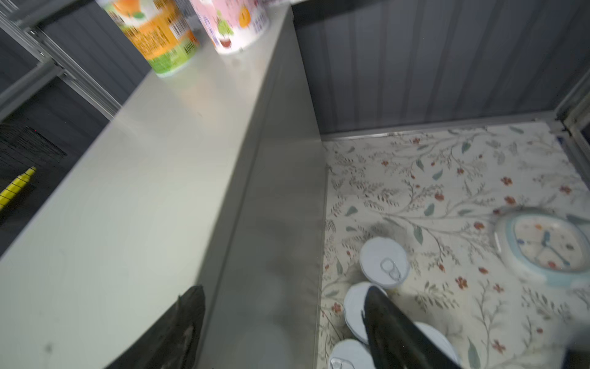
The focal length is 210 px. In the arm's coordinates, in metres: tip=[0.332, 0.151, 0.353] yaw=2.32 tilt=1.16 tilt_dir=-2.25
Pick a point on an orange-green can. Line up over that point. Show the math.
Orange-green can: at (152, 23)
Spot straight below the gripper: (346, 337)
Offset right in the picture ≈ -0.130 m
Offset up in the picture ≈ 0.257 m
Picture right, in the arm's axes = (cos(yaw), sin(yaw)) = (cos(2.32), sin(2.32)) = (-0.681, 0.732)
Picture up, in the arm's axes = (-sin(yaw), cos(yaw)) = (-0.732, -0.681)
Move = offset right × picture right + offset up × picture up = -0.130 × (-0.681, 0.732) + 0.257 × (-0.732, -0.681) = (-0.100, -0.270) m
Goal = tip + move = (0.332, 0.151) + (-0.100, -0.270) = (0.232, -0.119) m
Distance to move = √((-0.100)² + (-0.270)²) = 0.288 m
Lined up before moving (within 0.02 m)? 0.288 ≥ 0.02, so no
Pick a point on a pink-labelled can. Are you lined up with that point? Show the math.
Pink-labelled can: at (234, 21)
Spot straight below the gripper: (346, 337)
Offset right in the picture ≈ -0.036 m
Offset up in the picture ≈ 0.241 m
Picture right, in the arm's axes = (cos(yaw), sin(yaw)) = (cos(2.32), sin(2.32)) = (-0.681, 0.732)
Picture up, in the arm's axes = (-sin(yaw), cos(yaw)) = (-0.732, -0.681)
Move = offset right × picture right + offset up × picture up = -0.036 × (-0.681, 0.732) + 0.241 × (-0.732, -0.681) = (-0.152, -0.190) m
Goal = tip + move = (0.332, 0.151) + (-0.152, -0.190) = (0.180, -0.039) m
Distance to move = √((-0.152)² + (-0.190)²) = 0.243 m
Lined up (within 0.02 m)? 0.243 ≥ 0.02, so no
